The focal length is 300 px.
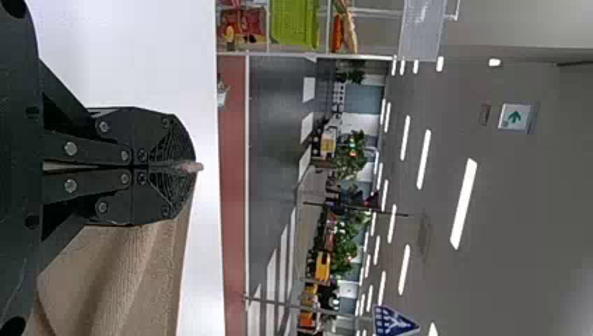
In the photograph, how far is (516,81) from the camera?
305.9 centimetres

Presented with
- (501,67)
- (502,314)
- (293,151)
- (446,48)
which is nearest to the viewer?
(446,48)

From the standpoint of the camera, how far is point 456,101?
187.81 inches

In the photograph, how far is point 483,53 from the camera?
2186 mm

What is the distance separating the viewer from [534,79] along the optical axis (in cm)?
276.4

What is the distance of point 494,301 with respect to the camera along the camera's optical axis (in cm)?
311.5

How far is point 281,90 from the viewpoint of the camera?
4.574 metres

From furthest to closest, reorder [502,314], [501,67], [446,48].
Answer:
1. [501,67]
2. [502,314]
3. [446,48]

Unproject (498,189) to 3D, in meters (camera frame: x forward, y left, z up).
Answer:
(3.250, -2.185, -0.249)

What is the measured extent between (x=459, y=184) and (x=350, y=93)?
7.816m

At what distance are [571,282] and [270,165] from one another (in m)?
3.247

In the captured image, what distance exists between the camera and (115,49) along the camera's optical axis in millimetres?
312

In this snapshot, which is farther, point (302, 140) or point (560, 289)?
point (302, 140)

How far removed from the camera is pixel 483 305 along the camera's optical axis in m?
3.331

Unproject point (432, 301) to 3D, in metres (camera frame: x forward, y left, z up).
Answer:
(4.846, -2.195, -2.177)

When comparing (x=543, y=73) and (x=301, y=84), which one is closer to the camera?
(x=543, y=73)

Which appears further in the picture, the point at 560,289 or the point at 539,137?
the point at 539,137

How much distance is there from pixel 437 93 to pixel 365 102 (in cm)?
567.4

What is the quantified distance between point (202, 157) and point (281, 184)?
4.604 metres

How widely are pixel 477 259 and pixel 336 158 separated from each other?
6.166 m

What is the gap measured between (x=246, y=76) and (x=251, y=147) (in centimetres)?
77.4

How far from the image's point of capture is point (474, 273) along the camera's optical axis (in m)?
3.592

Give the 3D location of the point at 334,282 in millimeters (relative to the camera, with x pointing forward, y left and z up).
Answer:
(9085, -1150, -3468)
